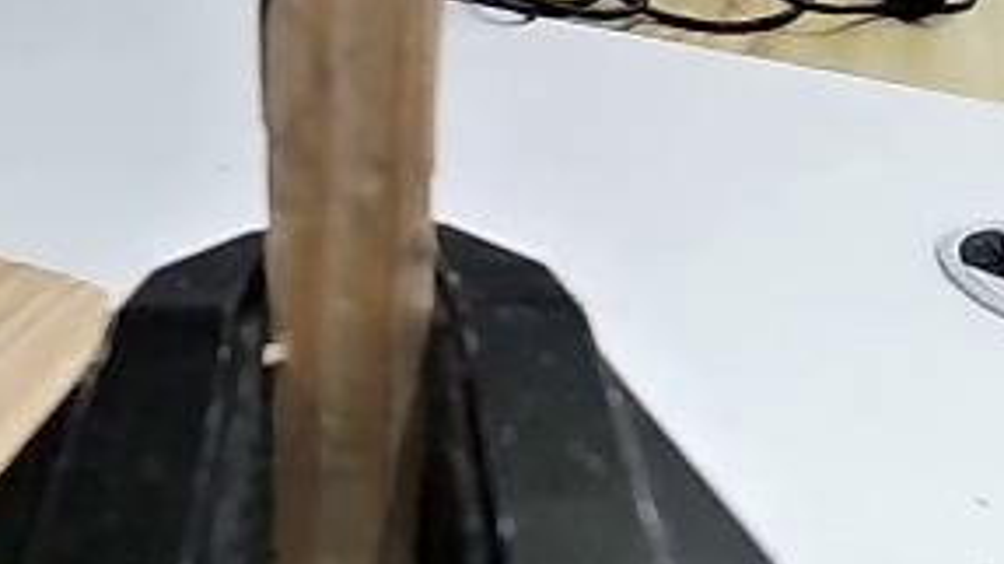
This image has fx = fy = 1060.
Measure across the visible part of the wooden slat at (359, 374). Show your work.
Actual size ≈ 1.1 cm
Endpoints: (278, 373), (418, 376)
Size in the image = √((418 − 278)² + (376 − 373)²) = 140 px
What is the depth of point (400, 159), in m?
0.076
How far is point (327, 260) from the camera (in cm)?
7.7
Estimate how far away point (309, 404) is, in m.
0.080
